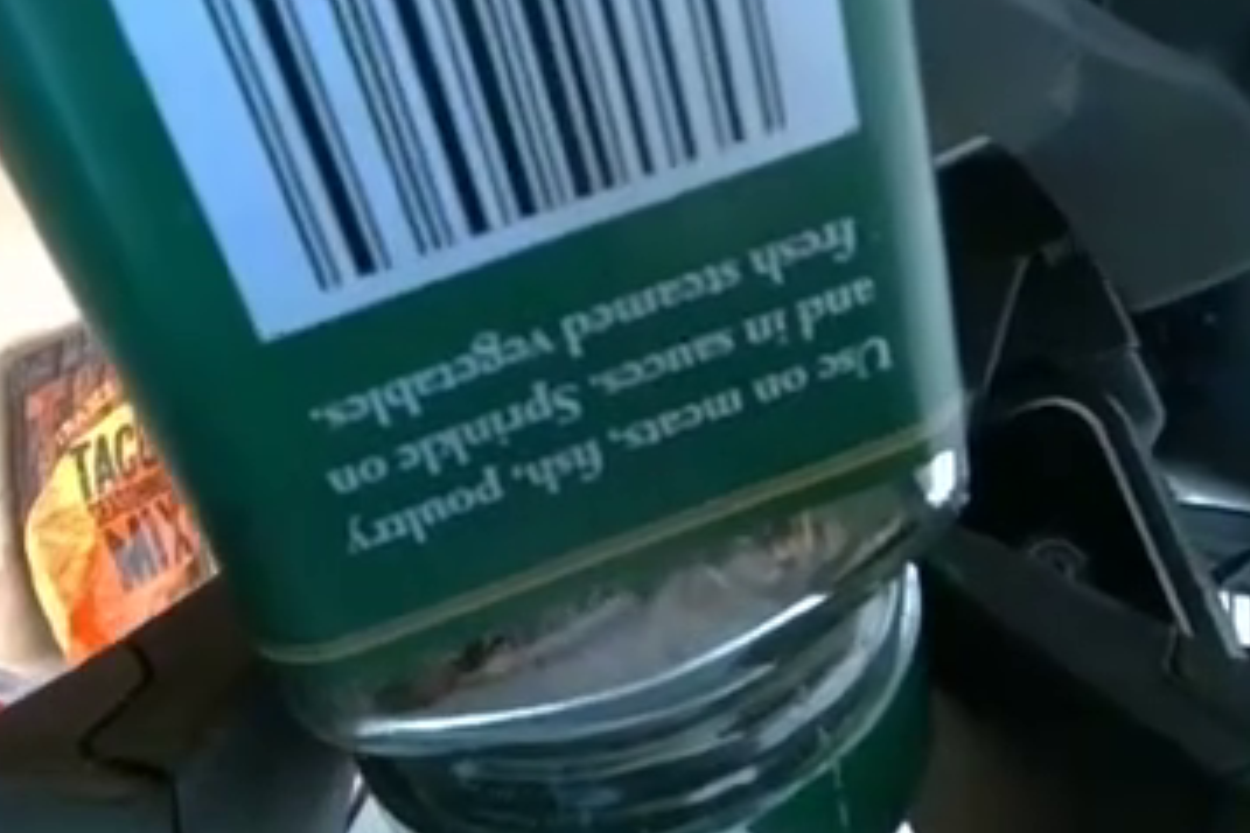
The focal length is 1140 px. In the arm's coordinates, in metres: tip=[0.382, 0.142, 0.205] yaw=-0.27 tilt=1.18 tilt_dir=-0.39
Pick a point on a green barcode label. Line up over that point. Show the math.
Green barcode label: at (435, 176)
Where the gripper would land: left of the image
Error right in the image ~ -0.036 m (as if seen from straight overhead; perspective puts the point's pixel right of the landing spot)
Error up in the image ~ 0.048 m
Image right, in the arm's axes = (cos(yaw), sin(yaw)) = (cos(-0.27), sin(-0.27)) = (0.964, -0.267)
Image up, in the arm's axes = (-sin(yaw), cos(yaw)) = (0.267, 0.964)
Move = error right * image right + error up * image up = -0.036 * (0.964, -0.267) + 0.048 * (0.267, 0.964) = (-0.022, 0.056) m
Target = tip + move = (0.382, 0.142) + (-0.022, 0.056) = (0.360, 0.198) m
Length of the move = sqrt((-0.022)**2 + 0.056**2) = 0.060 m
Already lined up (within 0.02 m)? 0.060 >= 0.02, so no
